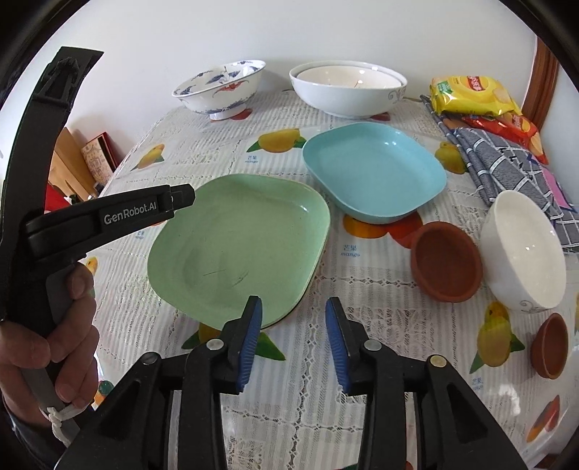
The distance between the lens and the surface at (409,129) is 28.2 cm.
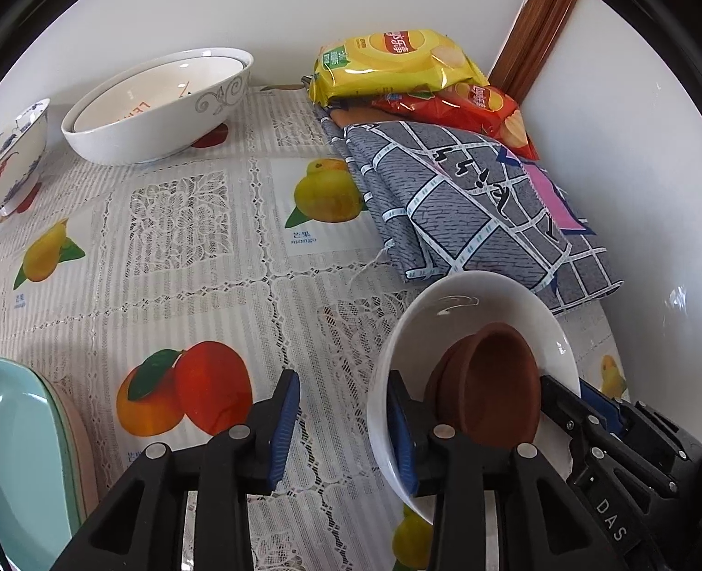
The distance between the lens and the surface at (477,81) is 21.3 cm.
